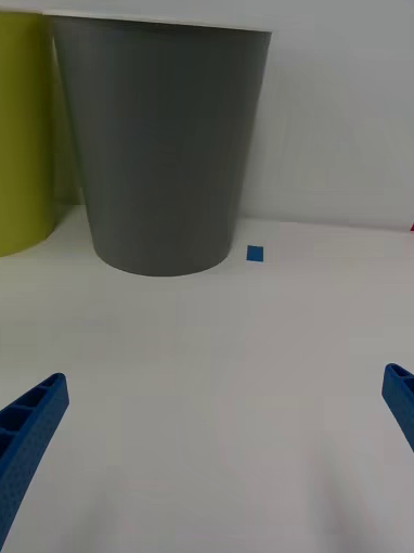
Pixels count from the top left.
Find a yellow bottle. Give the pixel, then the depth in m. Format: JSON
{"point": null, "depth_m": null}
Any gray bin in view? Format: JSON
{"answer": true}
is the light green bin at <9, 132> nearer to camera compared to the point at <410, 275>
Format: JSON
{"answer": true}
